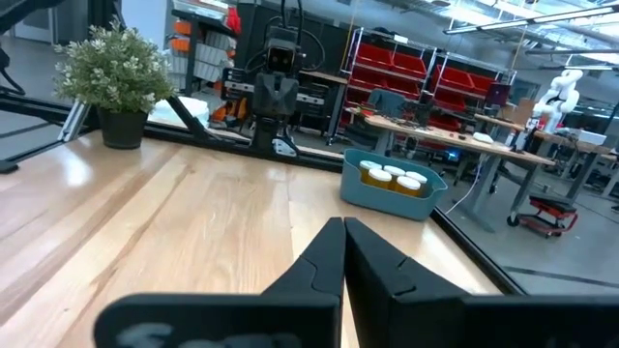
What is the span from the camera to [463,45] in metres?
4.748

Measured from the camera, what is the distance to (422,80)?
4.055 meters

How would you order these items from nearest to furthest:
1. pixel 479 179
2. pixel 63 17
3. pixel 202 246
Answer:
pixel 202 246, pixel 479 179, pixel 63 17

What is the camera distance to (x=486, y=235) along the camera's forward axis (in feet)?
9.081

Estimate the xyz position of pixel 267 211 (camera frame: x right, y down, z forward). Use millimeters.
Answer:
(-70, 58, 505)

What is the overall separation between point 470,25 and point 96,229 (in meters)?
5.483

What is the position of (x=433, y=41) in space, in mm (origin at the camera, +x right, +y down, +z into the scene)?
(1856, -2032, 4711)

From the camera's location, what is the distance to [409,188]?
1.948 ft

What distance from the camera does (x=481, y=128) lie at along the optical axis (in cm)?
372.4

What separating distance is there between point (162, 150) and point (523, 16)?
17.353 feet

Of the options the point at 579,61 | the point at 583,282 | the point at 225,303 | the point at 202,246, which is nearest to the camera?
the point at 225,303

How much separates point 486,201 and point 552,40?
284.7 centimetres

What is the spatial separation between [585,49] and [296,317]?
20.050 feet

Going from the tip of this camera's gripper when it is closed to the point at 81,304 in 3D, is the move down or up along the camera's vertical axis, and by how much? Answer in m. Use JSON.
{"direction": "down", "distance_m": 0.094}

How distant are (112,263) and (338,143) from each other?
375.3 cm

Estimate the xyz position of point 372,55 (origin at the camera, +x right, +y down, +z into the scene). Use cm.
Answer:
(81.1, -157.5, 410.9)

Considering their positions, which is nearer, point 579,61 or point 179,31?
point 179,31

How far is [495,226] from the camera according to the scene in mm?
3012

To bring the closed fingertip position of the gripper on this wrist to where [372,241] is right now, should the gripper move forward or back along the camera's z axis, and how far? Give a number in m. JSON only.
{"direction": "back", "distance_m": 0.025}

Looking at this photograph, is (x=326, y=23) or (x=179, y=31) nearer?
(x=179, y=31)

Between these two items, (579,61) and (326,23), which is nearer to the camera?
(326,23)

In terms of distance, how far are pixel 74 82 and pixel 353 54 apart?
13.141 feet

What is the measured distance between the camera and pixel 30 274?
286 millimetres

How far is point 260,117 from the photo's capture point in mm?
720

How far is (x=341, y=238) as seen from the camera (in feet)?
0.284

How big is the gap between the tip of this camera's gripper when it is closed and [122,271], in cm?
29.9

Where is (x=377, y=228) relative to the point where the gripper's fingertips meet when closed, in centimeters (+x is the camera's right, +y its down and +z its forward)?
(10.4, 7.3, 43.0)
